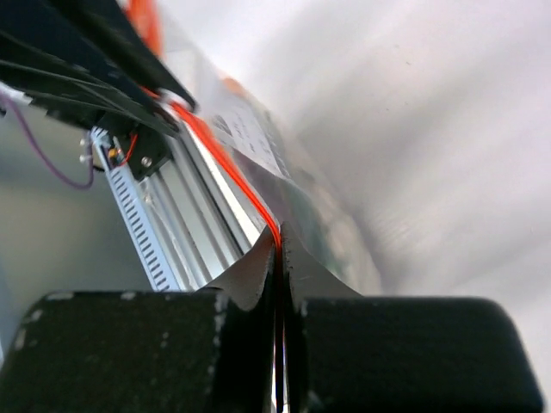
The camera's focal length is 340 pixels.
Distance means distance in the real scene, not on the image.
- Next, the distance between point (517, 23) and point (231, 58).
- 33.4cm
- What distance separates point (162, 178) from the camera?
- 48.9cm
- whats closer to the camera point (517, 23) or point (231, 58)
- Point (517, 23)
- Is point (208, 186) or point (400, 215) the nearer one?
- Point (400, 215)
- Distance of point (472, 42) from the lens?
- 35.2cm
